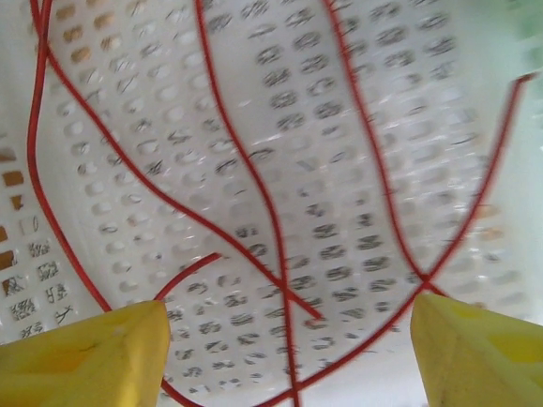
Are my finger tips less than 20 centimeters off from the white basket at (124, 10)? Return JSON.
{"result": true}
